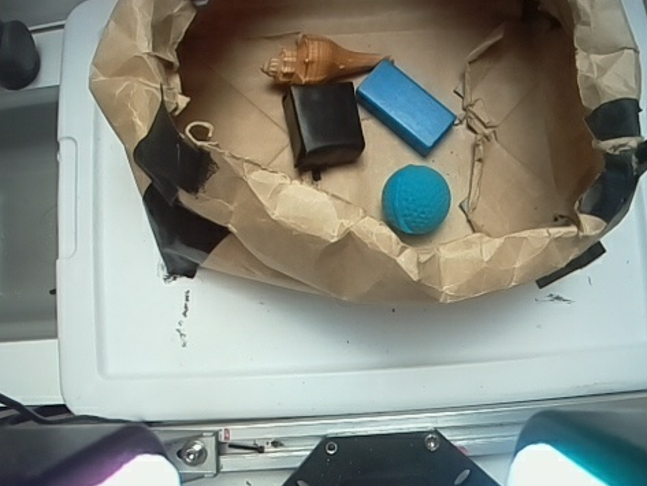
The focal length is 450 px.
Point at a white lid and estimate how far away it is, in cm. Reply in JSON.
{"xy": [364, 348], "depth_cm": 28.5}
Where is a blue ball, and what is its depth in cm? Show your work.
Pixel: (417, 200)
Endpoints: (416, 166), (416, 236)
Apparent span = 236 - 166 = 70 px
Physical span ≈ 4.2 cm
Depth = focal length × physical span / apparent span = 450 × 4.2 / 70 = 27.0 cm
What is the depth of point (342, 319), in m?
0.286
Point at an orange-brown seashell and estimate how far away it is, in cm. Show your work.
Pixel: (319, 58)
Endpoints: (322, 38), (324, 81)
Apparent span = √((324 - 322)² + (81 - 38)²) = 43 px
Physical span ≈ 2.7 cm
Depth = focal length × physical span / apparent span = 450 × 2.7 / 43 = 28.3 cm
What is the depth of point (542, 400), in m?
0.281
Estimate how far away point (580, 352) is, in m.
0.282
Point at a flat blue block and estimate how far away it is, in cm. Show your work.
Pixel: (405, 107)
Endpoints: (368, 75), (441, 138)
Apparent span = √((441 - 368)² + (138 - 75)²) = 96 px
Physical span ≈ 6.2 cm
Depth = focal length × physical span / apparent span = 450 × 6.2 / 96 = 29.1 cm
